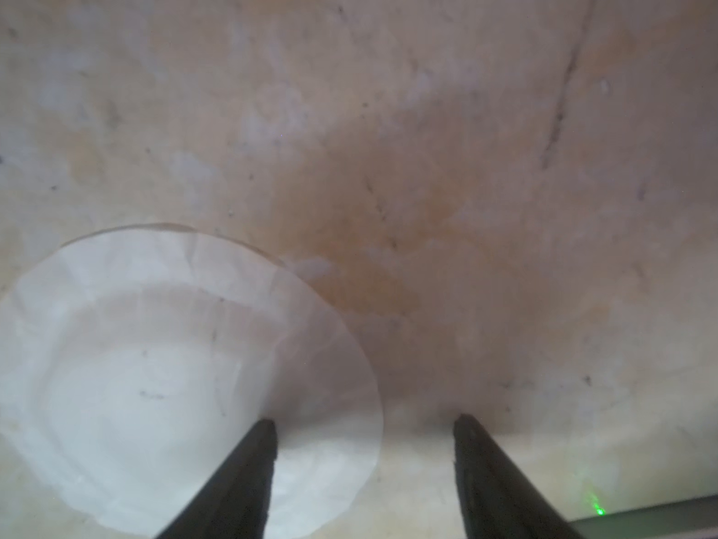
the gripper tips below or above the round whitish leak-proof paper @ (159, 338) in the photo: Below.
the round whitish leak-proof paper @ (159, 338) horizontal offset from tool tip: 0.060 m left.
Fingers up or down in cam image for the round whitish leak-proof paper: Up.
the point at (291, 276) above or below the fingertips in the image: Above.
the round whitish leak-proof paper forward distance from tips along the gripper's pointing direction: 0.008 m.
